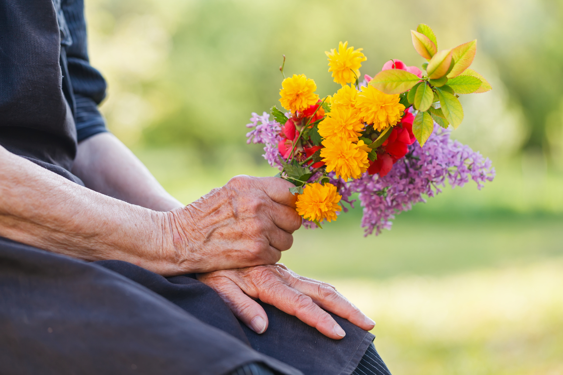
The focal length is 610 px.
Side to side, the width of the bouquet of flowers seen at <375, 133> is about 7.4 in.
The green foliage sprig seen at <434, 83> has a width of 3.3 in.
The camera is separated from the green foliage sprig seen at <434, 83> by 18.2 in.
